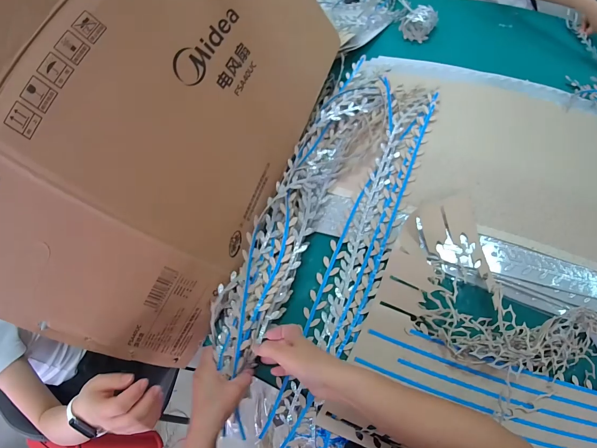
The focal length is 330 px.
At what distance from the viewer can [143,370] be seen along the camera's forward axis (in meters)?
0.70

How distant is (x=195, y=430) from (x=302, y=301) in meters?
0.26

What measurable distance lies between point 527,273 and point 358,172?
341mm

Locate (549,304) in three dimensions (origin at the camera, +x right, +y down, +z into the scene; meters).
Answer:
(0.377, 0.119, 0.376)

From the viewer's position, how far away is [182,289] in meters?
0.47

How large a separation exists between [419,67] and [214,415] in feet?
2.57

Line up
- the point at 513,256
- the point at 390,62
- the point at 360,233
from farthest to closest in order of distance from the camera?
the point at 390,62 → the point at 360,233 → the point at 513,256

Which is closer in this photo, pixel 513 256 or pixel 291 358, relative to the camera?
pixel 291 358

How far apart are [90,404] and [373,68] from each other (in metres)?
0.84

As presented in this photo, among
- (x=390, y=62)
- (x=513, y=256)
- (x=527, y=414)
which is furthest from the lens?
(x=390, y=62)

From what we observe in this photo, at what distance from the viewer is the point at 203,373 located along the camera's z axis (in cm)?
41.6

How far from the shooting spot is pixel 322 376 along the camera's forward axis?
34.6cm

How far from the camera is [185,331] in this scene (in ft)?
1.62

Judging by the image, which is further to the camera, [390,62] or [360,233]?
[390,62]

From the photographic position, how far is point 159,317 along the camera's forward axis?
0.45 meters

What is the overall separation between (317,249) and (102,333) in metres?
0.37

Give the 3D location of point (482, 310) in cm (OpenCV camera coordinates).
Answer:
(27.4, 12.7, 42.3)

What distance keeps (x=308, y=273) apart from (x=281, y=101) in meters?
0.30

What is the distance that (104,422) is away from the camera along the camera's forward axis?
0.913 ft

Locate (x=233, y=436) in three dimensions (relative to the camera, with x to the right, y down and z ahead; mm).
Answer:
(-210, 718, 928)

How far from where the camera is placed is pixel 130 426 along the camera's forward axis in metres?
0.28

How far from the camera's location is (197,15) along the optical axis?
381mm
